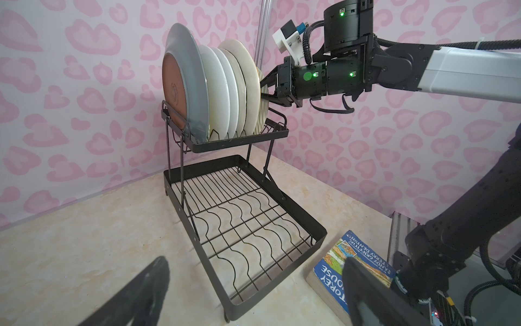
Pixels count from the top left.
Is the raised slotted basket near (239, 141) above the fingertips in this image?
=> Yes.
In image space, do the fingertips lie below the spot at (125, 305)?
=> No.
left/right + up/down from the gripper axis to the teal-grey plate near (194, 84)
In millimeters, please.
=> The alignment correction needed for the teal-grey plate near (194, 84) in gripper coordinates is 92mm left and 61mm up.
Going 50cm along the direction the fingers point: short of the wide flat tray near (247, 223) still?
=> no
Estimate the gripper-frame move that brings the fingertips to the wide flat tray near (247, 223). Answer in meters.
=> The hand-frame displacement from the fingertips to the wide flat tray near (247, 223) is 0.011m left, 0.276m down and 0.318m forward.
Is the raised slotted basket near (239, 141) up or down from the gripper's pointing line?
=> In the tool frame, the vertical direction toward the raised slotted basket near (239, 141) is down.
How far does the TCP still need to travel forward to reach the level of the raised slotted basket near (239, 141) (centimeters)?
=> 30.1cm along the approach axis.
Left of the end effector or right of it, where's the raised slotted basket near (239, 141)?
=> Going by the photo, left.
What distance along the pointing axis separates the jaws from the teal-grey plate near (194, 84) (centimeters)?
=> 25.8cm more.
